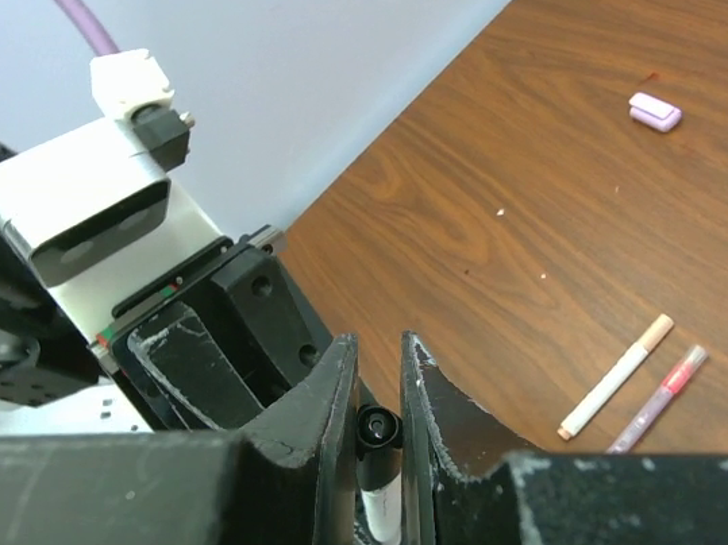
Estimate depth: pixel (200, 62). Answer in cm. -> About 56.9 cm.
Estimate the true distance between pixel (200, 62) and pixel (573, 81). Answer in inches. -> About 15.5 in.
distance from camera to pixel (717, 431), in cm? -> About 35.3 cm.
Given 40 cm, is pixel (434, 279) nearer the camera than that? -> No.
